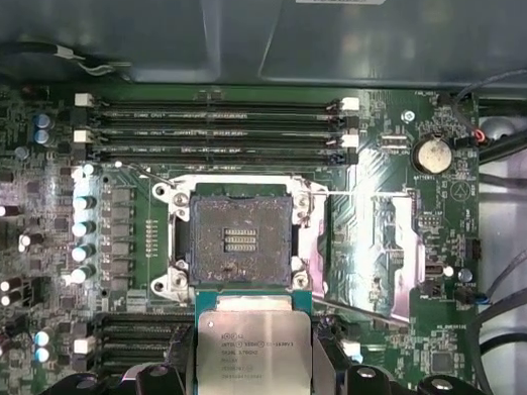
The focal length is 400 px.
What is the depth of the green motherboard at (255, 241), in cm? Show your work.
Physical size ≈ 27.8 cm
Opposite edges: (12, 247), (476, 236)
Apparent size = sqrt((476 - 12)^2 + (247 - 236)^2) = 464 px
Depth = focal length * physical size / apparent size = 400 * 27.8 / 464 = 24.0 cm
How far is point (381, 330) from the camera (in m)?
0.237
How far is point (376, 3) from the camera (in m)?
0.135
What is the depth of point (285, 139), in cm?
23.5
